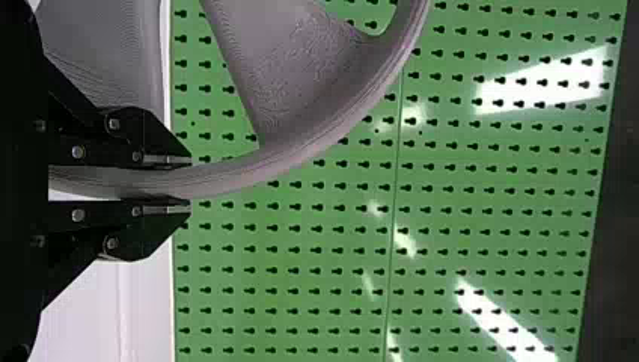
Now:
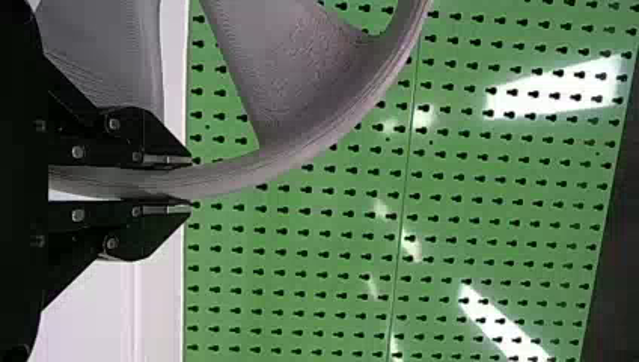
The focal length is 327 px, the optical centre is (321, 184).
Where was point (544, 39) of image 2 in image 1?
[530, 27]
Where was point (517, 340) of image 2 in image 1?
[514, 330]
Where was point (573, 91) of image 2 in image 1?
[560, 77]
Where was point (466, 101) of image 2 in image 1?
[454, 90]
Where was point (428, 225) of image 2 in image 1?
[421, 216]
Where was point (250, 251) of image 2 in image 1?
[241, 249]
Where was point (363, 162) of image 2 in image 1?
[353, 154]
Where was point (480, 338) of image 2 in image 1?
[476, 329]
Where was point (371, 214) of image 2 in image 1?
[362, 208]
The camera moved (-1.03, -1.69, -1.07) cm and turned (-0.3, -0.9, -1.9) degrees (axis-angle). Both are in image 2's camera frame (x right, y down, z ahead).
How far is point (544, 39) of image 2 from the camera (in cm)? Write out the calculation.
In image 1: (530, 27)
Lens distortion: small
Corrected for the turn = (530, 27) rotated by (0.3, 0.9, 1.9) degrees = (543, 30)
Disparity in y = 30 − 39 = -9 px, too small to triangulate
Depth ≈ 72.4 cm
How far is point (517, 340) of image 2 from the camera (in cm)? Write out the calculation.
In image 1: (514, 330)
Lens distortion: small
Corrected for the turn = (514, 330) rotated by (0.3, 0.9, 1.9) degrees = (516, 336)
Disparity in y = 336 − 340 = -4 px, too small to triangulate
Depth ≈ 80.0 cm
